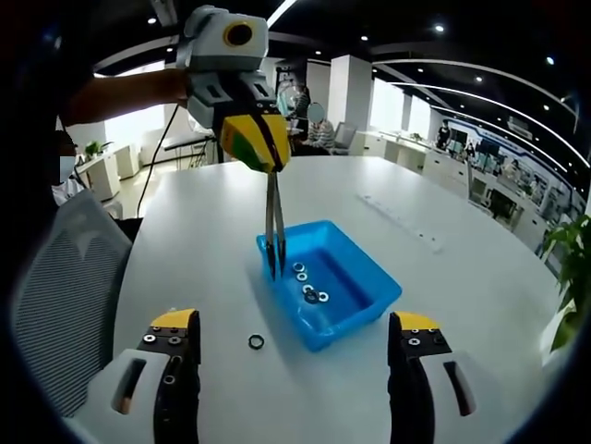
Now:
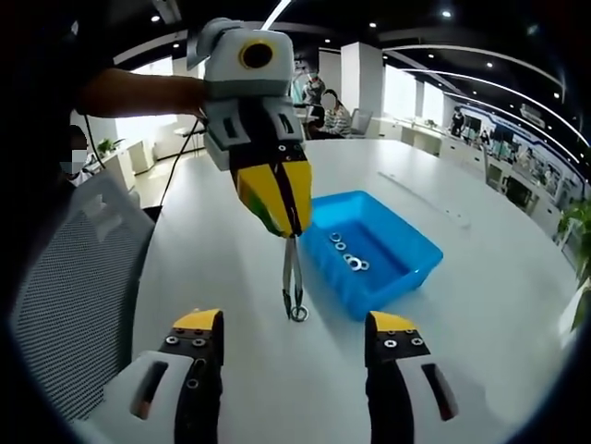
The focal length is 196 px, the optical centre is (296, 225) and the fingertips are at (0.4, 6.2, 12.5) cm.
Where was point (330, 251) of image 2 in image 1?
[291, 281]
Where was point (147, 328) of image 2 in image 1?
[126, 337]
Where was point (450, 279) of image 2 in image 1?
[418, 306]
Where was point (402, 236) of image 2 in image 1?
[363, 268]
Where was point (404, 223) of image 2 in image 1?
[365, 256]
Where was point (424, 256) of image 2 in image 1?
[383, 291]
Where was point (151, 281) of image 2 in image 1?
[130, 293]
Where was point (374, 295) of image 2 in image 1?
[330, 328]
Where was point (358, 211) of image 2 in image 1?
[323, 240]
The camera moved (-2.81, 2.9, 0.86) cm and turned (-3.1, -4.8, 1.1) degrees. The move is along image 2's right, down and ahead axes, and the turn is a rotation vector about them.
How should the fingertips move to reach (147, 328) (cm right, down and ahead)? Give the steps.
Same point in image 1: (126, 337)
Lens distortion: too large to triangulate
Estimated depth: about 14.9 cm
Right of the camera: about -16.9 cm
Down from the camera: about 11.6 cm
From the fingertips = (right, down, depth) - fingertips = (-16.9, 11.6, 14.9) - (0.4, 6.2, 12.5) = (-17.3, 5.4, 2.4) cm
Between the fingers? no
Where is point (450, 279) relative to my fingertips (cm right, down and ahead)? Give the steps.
Same point in image 1: (418, 306)
Lens distortion: too large to triangulate
Estimated depth: about 20.4 cm
Right of the camera: about 21.5 cm
Down from the camera: about 7.6 cm
From the fingertips = (right, down, depth) - fingertips = (21.5, 7.6, 20.4) - (0.4, 6.2, 12.5) = (21.1, 1.4, 7.9) cm
Between the fingers? no
